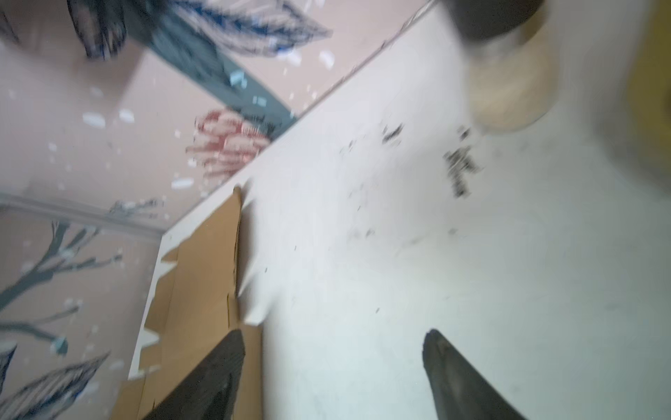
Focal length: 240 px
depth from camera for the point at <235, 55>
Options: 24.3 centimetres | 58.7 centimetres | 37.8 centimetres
37.8 centimetres

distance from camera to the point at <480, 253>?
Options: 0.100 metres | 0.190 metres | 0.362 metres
0.190 metres

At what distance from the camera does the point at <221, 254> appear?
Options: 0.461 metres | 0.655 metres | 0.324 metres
0.461 metres

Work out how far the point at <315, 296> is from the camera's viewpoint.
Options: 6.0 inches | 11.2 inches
11.2 inches

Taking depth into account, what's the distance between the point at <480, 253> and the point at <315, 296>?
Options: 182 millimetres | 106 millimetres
182 millimetres

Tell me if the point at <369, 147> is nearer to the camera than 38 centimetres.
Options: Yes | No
Yes

